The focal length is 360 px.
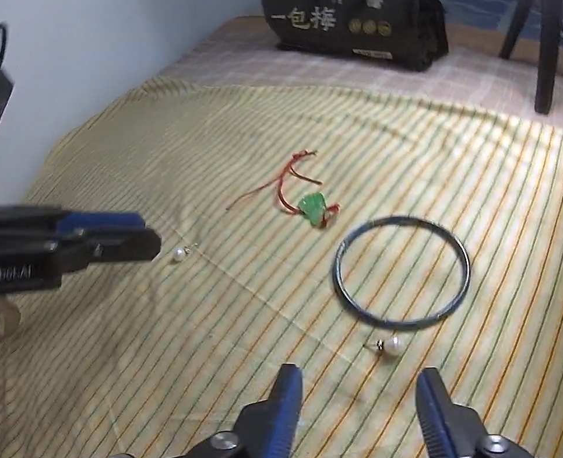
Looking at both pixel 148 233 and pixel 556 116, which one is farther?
pixel 556 116

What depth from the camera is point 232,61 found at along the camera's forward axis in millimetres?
469

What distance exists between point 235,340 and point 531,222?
0.597 feet

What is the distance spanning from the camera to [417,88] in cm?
30.5

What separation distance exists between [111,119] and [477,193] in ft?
1.514

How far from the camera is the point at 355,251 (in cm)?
19.5

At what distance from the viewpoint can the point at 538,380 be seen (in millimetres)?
117

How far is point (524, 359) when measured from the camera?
0.126m

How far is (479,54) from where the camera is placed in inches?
13.68

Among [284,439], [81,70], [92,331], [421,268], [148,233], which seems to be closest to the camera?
[284,439]

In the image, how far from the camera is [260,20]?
0.585 metres

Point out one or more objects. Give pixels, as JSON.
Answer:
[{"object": "bangle", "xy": [402, 276]}]

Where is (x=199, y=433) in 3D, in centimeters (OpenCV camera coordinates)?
(-4.4, 9.6, 15.1)

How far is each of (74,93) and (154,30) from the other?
0.166 m

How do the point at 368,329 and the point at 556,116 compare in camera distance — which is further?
the point at 556,116

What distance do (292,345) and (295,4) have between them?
1.356 ft

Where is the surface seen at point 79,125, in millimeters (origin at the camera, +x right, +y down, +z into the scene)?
(-314, -164, 473)

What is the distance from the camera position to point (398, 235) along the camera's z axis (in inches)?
7.64
